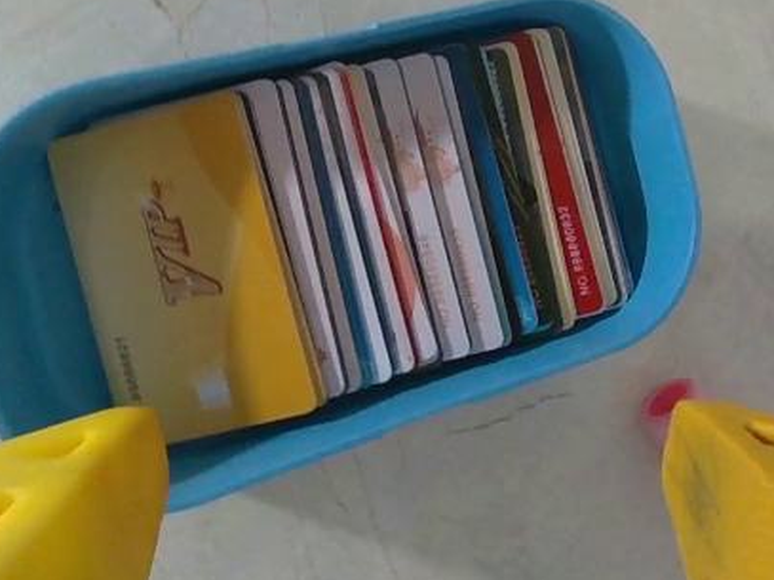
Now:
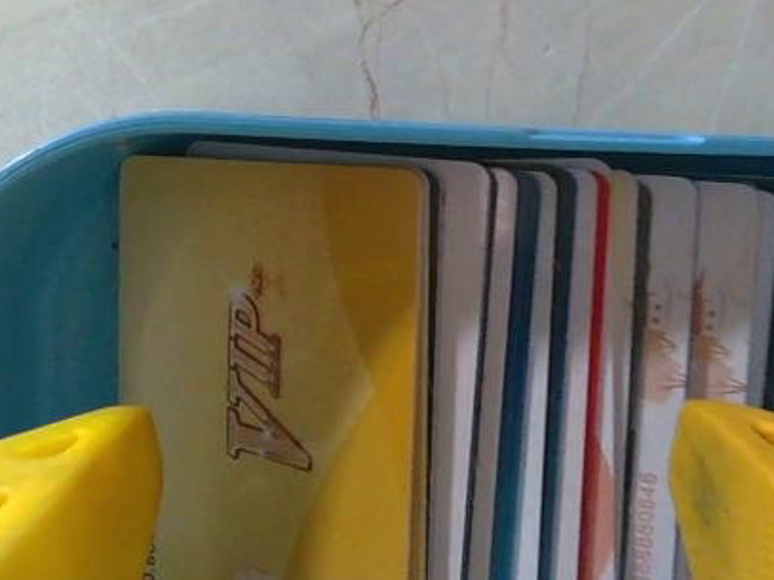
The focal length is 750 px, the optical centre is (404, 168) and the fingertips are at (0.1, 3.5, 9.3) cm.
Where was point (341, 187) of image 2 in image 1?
[190, 115]
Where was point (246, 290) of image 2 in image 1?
[150, 197]
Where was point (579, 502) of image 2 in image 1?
[388, 263]
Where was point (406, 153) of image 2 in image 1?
[224, 85]
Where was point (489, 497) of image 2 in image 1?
[333, 273]
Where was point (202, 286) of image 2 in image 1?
[120, 204]
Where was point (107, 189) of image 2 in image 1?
[41, 167]
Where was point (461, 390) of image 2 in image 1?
[296, 213]
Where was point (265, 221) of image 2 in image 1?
[149, 151]
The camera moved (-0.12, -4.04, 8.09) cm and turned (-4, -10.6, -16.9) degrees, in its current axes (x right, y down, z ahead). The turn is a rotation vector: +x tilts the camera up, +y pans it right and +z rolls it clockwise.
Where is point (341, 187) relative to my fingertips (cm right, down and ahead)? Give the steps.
Match in image 1: (190, 115)
Lens distortion: small
Without the rotation = (190, 115) rotated by (4, 10.6, 16.9) degrees = (362, 26)
Disparity in y = 26 - 187 = -161 px
Pixels from centre = 26 - 168 = -142 px
Depth = (focal length · move down - pixels from centre · move ahead) / disparity = (750 · (-4.04) - (-142) · 8.09) / (-161) = (-3030 - (-1148.78)) / (-161) = -1881.22 / (-161) = 11.7 cm
Right of the camera = (x - centre x) · depth / focal length = (341 - 404) · 11.7 / 750 = -1.0 cm
Down from the camera = (y - centre y) · depth / focal length = (187 - 168) · 11.7 / 750 = 0.3 cm
Offset = (right, down, depth) - fingertips = (-1.0, 0.3, 11.7) - (0.1, 3.5, 9.3) = (-1.1, -3.2, 2.4) cm
Between the fingers? no
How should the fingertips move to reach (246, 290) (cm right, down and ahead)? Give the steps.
Match in image 1: (150, 197)
Lens distortion: small
Without the rotation = (150, 197) rotated by (4, 10.6, 16.9) degrees = (305, 93)
Disparity in y = 93 - 290 = -197 px
Pixels from centre = 93 - 168 = -75 px
Depth = (focal length · move down - pixels from centre · move ahead) / disparity = (750 · (-4.04) - (-75) · 8.09) / (-197) = (-3030 - (-606.75)) / (-197) = -2423.25 / (-197) = 12.3 cm
Right of the camera = (x - centre x) · depth / focal length = (246 - 404) · 12.3 / 750 = -2.6 cm
Down from the camera = (y - centre y) · depth / focal length = (290 - 168) · 12.3 / 750 = 2.0 cm
Offset = (right, down, depth) - fingertips = (-2.6, 2.0, 12.3) - (0.1, 3.5, 9.3) = (-2.7, -1.5, 3.0) cm
Between the fingers? no
